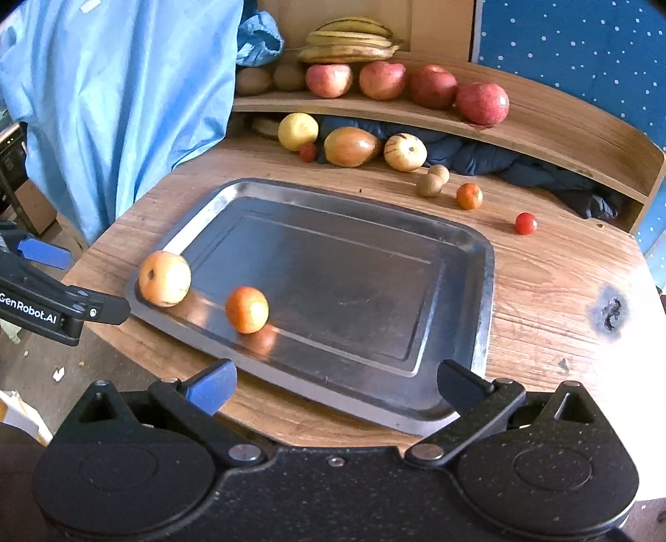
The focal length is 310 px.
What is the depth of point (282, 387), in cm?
18.2
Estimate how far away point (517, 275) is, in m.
0.249
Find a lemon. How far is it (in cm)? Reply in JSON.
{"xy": [296, 130], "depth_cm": 36.1}
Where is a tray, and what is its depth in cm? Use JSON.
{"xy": [375, 292], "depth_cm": 24.2}
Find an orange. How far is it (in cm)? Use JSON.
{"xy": [246, 307], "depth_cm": 20.3}
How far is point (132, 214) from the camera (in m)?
0.327
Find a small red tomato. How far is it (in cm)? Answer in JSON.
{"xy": [525, 221], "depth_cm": 27.4}
